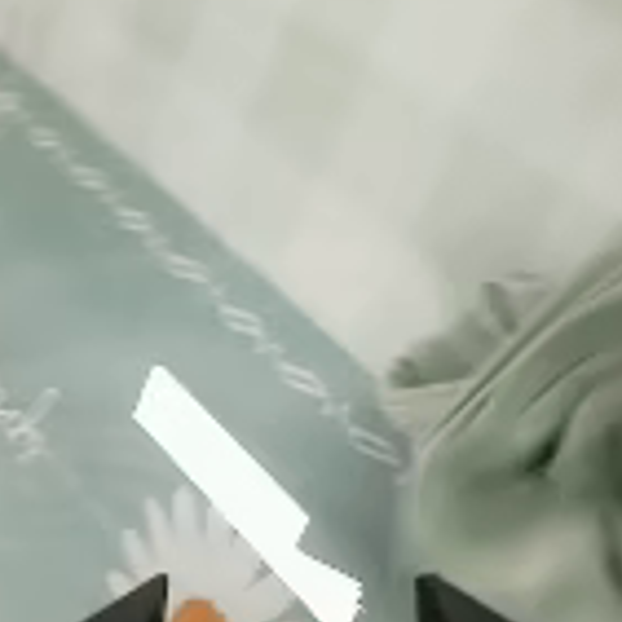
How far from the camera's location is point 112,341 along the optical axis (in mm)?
421

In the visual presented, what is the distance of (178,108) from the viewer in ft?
1.280

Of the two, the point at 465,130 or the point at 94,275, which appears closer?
the point at 465,130

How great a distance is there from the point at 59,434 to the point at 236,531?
0.123 meters

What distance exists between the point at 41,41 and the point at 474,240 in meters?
0.254

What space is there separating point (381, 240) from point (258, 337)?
0.065 m

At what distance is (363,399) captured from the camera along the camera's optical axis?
0.323 m

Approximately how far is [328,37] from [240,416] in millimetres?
133

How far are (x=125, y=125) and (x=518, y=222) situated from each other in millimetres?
193

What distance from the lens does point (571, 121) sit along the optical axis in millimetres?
272

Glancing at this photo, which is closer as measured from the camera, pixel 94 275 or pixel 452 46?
pixel 452 46

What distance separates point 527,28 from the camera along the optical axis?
28.3 cm

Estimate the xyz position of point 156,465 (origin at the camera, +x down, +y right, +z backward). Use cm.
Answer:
(6.2, -6.2, -40.1)

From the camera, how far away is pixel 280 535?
0.350m

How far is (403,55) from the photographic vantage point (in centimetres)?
31.3

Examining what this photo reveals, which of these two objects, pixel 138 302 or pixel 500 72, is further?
pixel 138 302

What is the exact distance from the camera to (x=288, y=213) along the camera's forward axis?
0.348m

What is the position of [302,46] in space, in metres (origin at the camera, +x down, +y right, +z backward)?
(-0.087, -0.003, -0.343)

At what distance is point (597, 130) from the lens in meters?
0.267

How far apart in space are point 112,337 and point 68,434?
0.056 metres

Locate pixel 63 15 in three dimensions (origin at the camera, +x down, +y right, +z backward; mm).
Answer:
(-126, -106, -446)
